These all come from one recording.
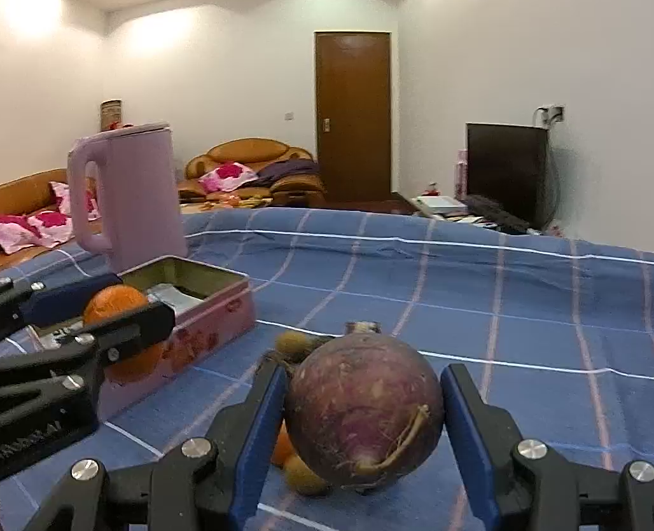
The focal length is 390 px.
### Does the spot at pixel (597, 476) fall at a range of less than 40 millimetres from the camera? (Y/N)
N

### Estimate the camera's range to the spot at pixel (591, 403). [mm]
224 millimetres

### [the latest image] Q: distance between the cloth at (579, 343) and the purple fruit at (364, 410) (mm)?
309 millimetres

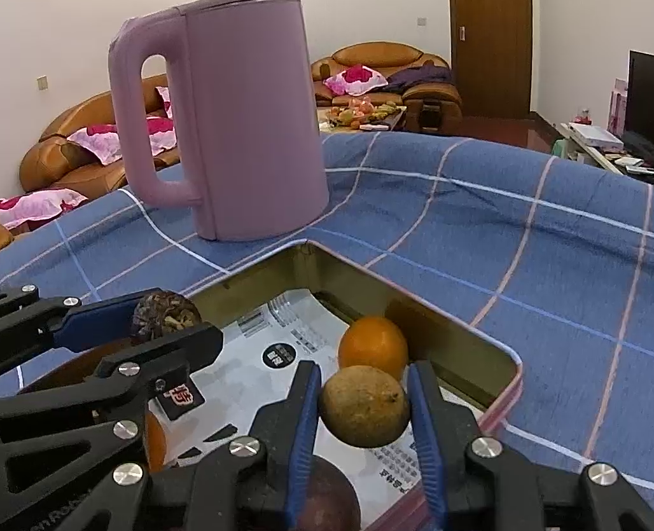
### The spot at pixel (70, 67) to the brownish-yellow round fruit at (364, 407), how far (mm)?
3213 millimetres

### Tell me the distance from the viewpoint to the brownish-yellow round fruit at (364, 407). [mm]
102 millimetres

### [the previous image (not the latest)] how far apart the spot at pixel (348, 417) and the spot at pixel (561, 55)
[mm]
1844 millimetres

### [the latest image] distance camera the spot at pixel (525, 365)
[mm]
189 millimetres

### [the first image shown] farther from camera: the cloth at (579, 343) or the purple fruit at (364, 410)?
the cloth

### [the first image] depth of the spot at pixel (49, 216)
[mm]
2283 millimetres

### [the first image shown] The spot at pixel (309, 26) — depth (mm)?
3927 millimetres

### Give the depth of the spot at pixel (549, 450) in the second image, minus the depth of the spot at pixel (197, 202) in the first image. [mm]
-3063 millimetres

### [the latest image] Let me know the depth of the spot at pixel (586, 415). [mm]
153 millimetres

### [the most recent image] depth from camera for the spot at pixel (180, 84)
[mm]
276 millimetres

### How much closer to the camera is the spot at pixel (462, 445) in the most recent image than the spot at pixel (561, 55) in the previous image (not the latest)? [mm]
1224 millimetres

